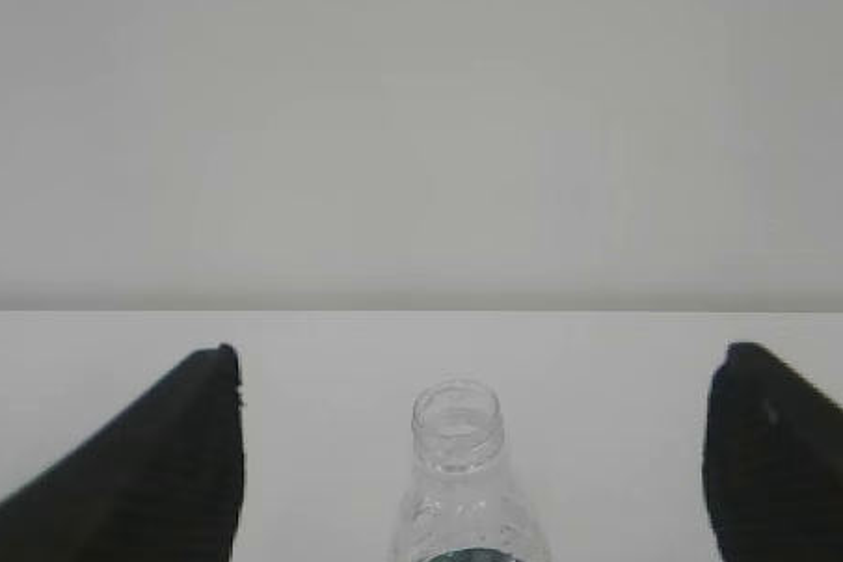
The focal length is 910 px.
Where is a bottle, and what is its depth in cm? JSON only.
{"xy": [468, 546], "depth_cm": 30.3}
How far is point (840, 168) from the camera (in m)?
0.588
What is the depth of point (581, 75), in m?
0.569
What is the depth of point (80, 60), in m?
0.585
